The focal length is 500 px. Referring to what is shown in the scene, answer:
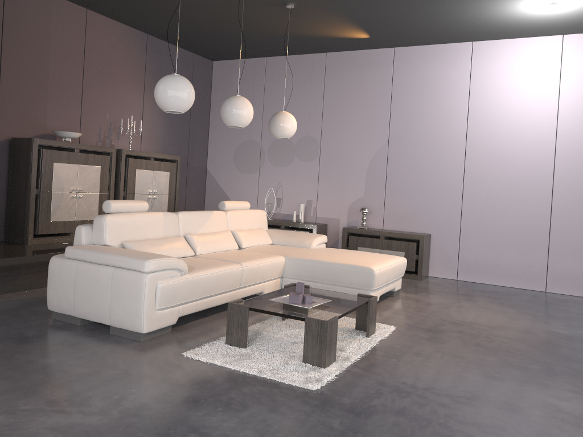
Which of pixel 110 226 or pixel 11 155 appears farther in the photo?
pixel 11 155

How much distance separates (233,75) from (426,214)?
3.71m

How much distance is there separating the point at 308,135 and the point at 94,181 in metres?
3.05

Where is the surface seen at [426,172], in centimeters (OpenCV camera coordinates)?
(176, -28, 655)

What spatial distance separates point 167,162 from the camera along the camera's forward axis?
675 centimetres

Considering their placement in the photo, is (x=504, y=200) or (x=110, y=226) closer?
(x=110, y=226)

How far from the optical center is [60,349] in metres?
2.97

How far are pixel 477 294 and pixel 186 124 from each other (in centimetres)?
475

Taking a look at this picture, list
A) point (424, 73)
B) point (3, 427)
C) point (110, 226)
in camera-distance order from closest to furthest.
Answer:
point (3, 427)
point (110, 226)
point (424, 73)

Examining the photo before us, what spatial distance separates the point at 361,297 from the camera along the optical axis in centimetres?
366

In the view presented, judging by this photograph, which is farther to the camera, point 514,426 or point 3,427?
point 514,426

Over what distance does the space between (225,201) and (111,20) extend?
2.94m

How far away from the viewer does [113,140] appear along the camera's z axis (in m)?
6.44

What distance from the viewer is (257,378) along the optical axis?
2715 millimetres

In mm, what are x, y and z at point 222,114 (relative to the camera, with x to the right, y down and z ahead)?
(-624, -713, 4550)

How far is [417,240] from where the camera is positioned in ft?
21.3

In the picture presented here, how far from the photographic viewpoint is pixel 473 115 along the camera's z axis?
20.6 feet

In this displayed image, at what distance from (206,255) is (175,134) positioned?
349 centimetres

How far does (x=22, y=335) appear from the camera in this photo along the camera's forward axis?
126 inches

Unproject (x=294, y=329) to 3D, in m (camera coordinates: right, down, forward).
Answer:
(0.02, 0.99, 3.67)

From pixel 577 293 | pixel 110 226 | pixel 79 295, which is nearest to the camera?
pixel 79 295

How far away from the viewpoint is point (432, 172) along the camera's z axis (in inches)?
256

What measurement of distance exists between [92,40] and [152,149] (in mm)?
1657
